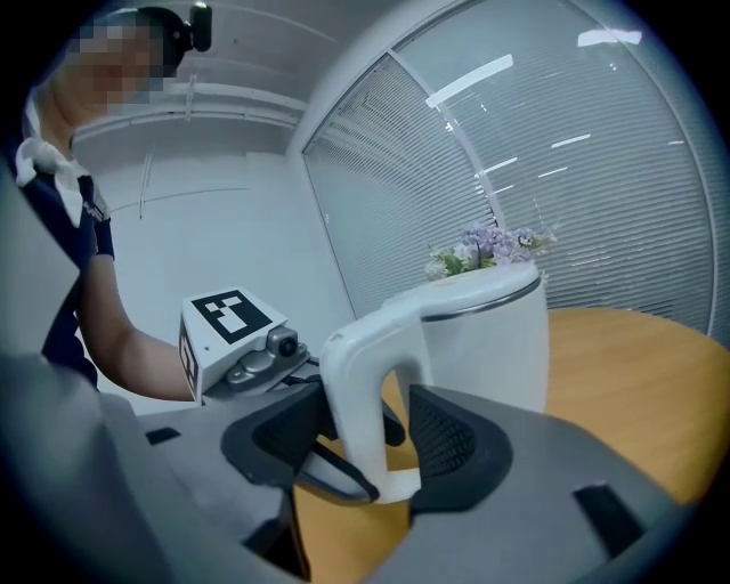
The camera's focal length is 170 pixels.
The picture puts pixel <371, 164> at a depth of 81.7 cm.
Along the camera's viewing axis, pixel <331, 276> is 128.4 cm out.
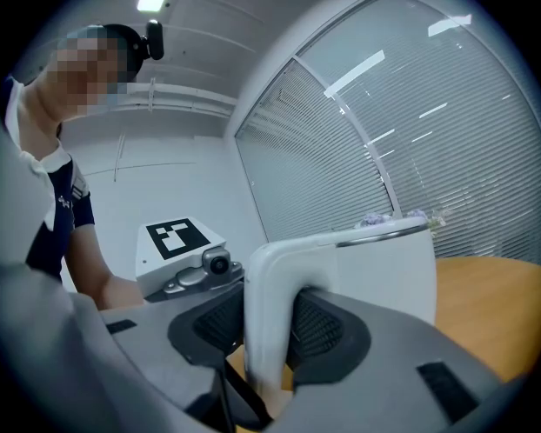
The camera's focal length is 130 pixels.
The picture puts pixel <332, 228> at a depth of 73.8 cm.
Along the camera's viewing axis, pixel <300, 124> is 74.8 cm out.
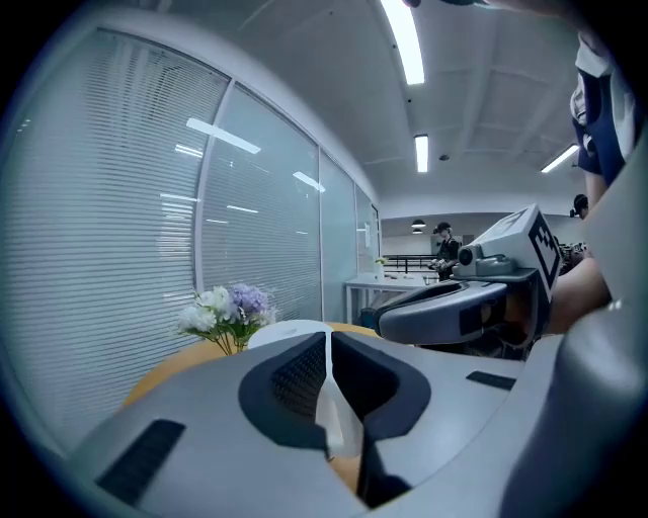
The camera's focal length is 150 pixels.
The picture puts pixel <225, 209> at a depth of 69.3 cm.
Along the camera's viewing axis, pixel <183, 247> is 52.7 cm out.
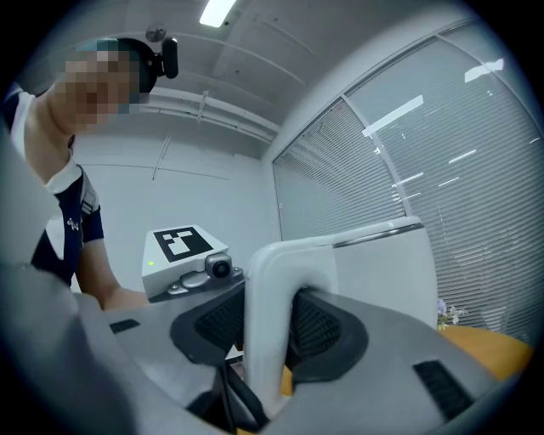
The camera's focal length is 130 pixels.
The picture puts pixel <223, 130> at a depth of 147.9 cm.
Along the camera's viewing axis, pixel <287, 126> is 122.1 cm out.
